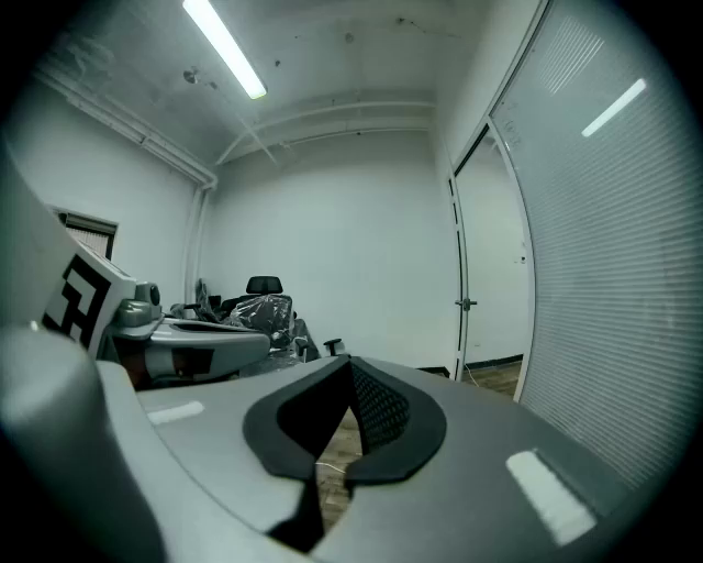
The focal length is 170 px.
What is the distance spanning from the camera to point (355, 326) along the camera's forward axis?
71.38 inches

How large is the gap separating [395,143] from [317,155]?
1.081m

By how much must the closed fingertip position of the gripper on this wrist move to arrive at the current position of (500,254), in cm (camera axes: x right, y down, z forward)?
(107.9, -22.5, 85.2)

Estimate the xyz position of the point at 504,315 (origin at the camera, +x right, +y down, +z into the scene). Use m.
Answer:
(1.104, 0.267, 0.934)

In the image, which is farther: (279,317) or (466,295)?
(279,317)

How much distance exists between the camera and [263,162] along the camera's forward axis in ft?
6.886

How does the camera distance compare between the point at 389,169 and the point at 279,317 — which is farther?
the point at 389,169

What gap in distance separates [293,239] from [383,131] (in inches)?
77.85

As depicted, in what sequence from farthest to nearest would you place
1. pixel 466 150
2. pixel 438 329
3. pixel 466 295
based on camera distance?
pixel 438 329
pixel 466 150
pixel 466 295

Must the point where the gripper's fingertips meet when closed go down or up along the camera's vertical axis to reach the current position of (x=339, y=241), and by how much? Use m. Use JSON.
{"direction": "up", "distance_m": 0.478}

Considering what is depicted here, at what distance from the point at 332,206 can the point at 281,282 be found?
1.118 m

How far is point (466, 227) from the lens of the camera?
4.493ft

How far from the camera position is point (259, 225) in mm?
2036

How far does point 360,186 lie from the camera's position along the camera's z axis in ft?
6.124

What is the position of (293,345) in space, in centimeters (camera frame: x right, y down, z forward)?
(-49.6, 57.3, 130.3)

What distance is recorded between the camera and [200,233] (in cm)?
201.1

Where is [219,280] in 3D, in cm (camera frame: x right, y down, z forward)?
(-199.8, 4.1, 209.3)

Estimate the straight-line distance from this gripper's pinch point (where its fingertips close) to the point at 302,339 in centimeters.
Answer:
131.5

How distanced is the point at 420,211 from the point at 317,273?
4.522ft

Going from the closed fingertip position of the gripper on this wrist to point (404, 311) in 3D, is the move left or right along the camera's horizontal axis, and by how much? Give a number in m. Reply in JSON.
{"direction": "right", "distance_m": 0.575}

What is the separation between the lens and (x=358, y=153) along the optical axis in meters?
1.896

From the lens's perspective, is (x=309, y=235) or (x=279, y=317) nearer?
(x=279, y=317)

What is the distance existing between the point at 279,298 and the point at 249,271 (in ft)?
3.142

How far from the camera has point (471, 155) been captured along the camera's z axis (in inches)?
41.58

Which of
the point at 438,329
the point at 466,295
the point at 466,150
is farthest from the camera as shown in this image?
the point at 438,329

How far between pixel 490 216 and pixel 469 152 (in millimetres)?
618

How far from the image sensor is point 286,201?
199.9cm
